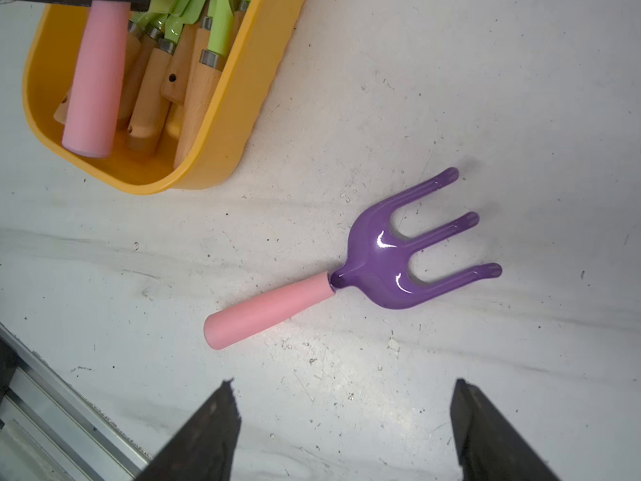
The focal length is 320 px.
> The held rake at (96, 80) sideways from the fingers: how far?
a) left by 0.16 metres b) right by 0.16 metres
a) left by 0.16 metres
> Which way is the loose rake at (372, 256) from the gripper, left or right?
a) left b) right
b) right
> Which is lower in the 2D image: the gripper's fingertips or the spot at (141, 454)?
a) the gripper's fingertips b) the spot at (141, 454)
b) the spot at (141, 454)
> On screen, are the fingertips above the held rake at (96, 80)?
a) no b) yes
a) no
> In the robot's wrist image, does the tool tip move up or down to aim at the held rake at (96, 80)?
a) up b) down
a) up
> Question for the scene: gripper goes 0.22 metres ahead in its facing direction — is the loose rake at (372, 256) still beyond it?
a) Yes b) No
b) No
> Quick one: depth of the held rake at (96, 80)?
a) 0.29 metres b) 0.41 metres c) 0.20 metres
c) 0.20 metres
